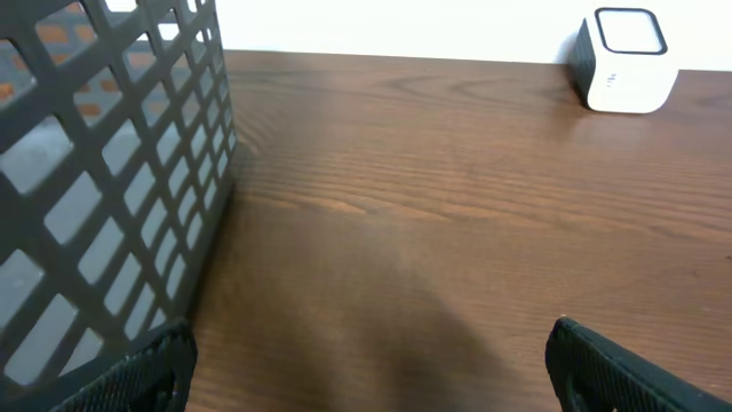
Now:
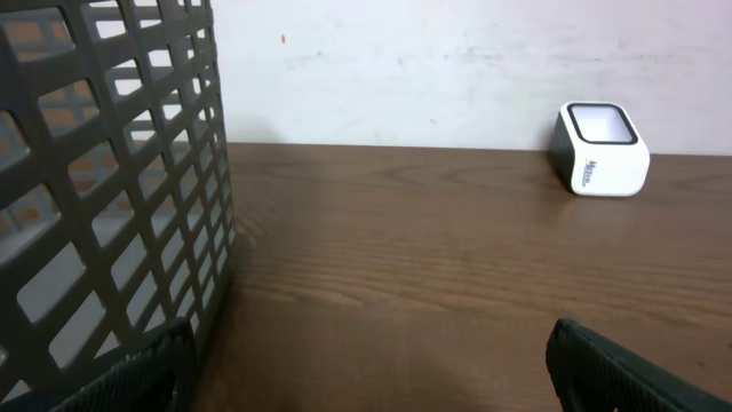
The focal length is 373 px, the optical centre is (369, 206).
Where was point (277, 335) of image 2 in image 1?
[281, 239]
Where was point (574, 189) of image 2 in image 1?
[590, 104]
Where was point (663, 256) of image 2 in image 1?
[674, 174]
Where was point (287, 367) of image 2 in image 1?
[291, 268]
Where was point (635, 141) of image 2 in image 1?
[664, 51]
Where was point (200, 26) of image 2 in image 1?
out of view
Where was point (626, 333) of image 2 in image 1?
[625, 245]
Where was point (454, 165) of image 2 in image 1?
[465, 77]
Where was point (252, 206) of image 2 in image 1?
[252, 116]
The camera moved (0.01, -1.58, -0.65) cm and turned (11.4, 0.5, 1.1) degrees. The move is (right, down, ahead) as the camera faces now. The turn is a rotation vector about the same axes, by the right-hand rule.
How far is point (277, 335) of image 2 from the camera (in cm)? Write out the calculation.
Same point in image 1: (281, 239)
Lens distortion: small
Corrected for the turn = (281, 239) rotated by (-11.4, -0.5, -1.1) degrees = (275, 318)
Shift in y = 318 - 335 = -17 px
Pixels from centre = 318 - 206 = 112 px
Depth = (focal length * move down - pixels from centre * move ahead) / shift = (373 * (-1.58) - 112 * (-0.65)) / (-17) = (-589.34 - (-72.8)) / (-17) = -516.54 / (-17) = 30.4 cm
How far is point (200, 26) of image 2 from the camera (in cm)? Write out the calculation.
Same point in image 1: out of view, so can't triangulate
Estimated depth ≈ 23.8 cm
